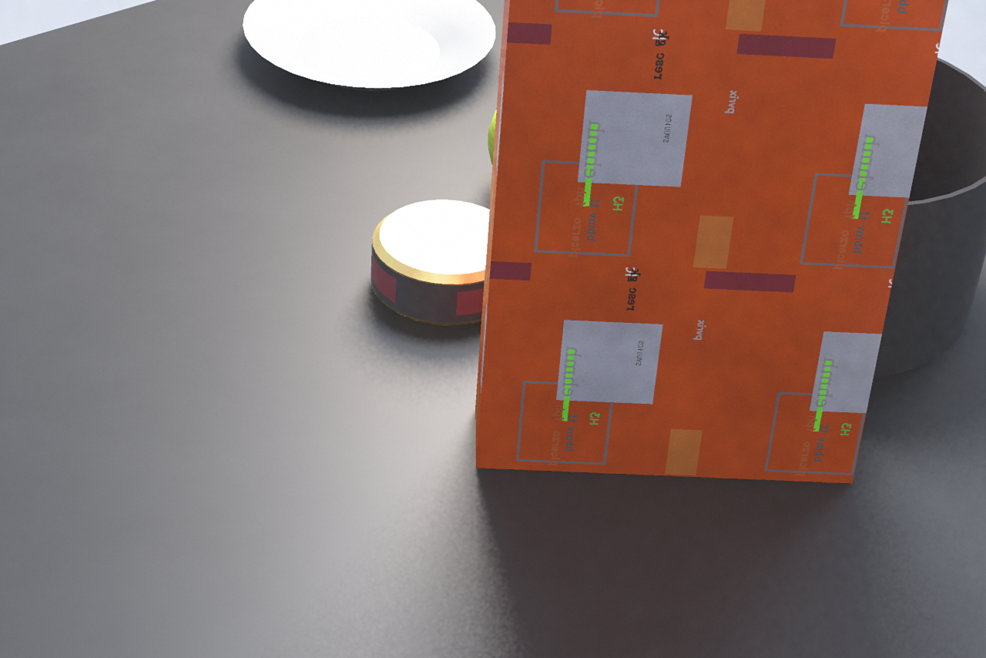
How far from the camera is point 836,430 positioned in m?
1.12

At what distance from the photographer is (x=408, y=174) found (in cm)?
137.0

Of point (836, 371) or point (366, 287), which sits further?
point (366, 287)

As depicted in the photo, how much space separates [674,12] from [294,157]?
17.42 inches

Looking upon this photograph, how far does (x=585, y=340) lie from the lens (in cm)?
109.1

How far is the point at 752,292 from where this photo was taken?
42.35 inches

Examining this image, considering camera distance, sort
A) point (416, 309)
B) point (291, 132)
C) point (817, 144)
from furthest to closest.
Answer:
point (291, 132) > point (416, 309) > point (817, 144)

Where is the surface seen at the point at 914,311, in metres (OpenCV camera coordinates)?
(0.230, -0.009, 1.206)

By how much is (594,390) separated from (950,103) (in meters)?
0.33

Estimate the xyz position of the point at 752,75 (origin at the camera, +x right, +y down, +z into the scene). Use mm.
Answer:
(118, -116, 1007)

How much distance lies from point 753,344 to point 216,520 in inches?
10.99

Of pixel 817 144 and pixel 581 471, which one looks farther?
pixel 581 471

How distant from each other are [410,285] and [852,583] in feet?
0.99

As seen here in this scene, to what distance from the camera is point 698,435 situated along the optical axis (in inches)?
44.35

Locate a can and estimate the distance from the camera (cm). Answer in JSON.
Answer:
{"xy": [432, 261], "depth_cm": 122.9}

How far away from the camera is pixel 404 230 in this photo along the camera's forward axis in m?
1.25

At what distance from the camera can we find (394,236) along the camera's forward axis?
1.25m

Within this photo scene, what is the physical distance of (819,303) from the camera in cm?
108.0
